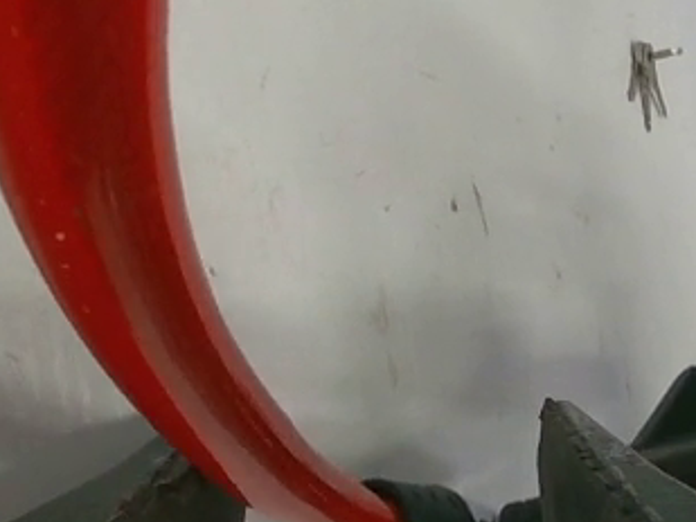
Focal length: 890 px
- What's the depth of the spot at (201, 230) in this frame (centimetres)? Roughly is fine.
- 16 cm.
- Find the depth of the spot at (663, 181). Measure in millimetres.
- 436 mm.
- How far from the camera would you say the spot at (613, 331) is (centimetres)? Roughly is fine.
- 34 cm.
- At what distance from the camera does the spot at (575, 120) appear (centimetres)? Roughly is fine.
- 34 cm.
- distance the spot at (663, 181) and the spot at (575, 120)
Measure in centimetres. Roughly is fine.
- 12 cm.
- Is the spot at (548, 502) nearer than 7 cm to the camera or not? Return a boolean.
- False
